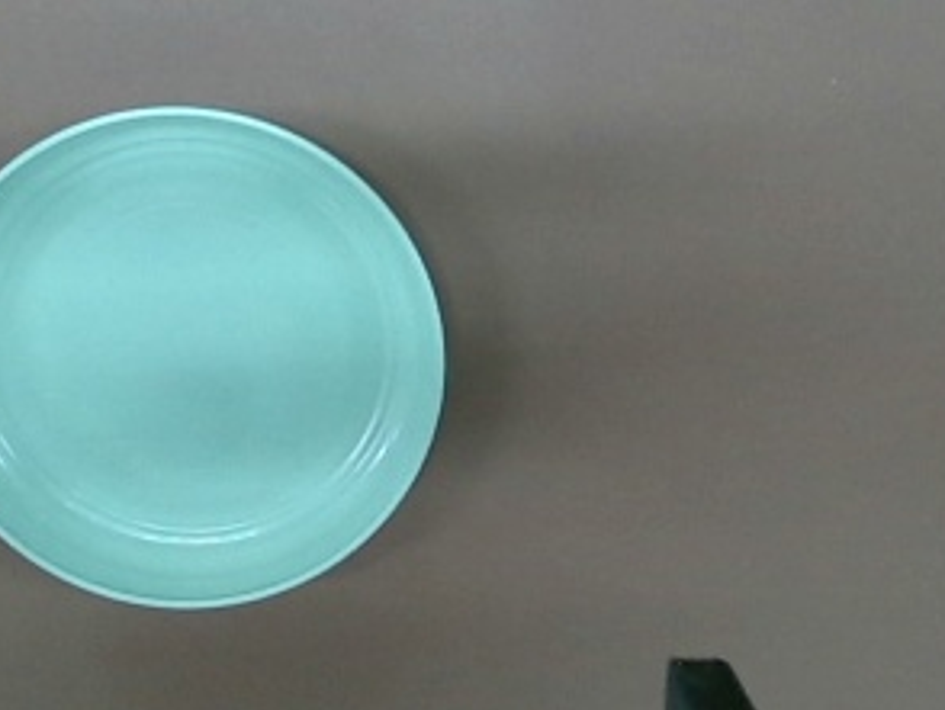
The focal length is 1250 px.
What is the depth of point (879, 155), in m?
0.489
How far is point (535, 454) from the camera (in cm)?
50.8
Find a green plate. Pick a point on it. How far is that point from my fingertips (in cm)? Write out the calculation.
Where the fingertips would meet: pixel (301, 687), depth ≈ 16.4 cm
Green plate: pixel (181, 322), depth ≈ 48.8 cm
Ahead = object depth - fingertip depth = 48.8 - 16.4 = 32.4 cm
Right of the fingertips ≈ -6.7 cm
Down from the fingertips ≈ -2.1 cm
Total distance = √(ahead² + right² + down²) = √(32.4² + (-6.7)² + (-2.1)²) = 33.2 cm
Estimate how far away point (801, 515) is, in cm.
51.7
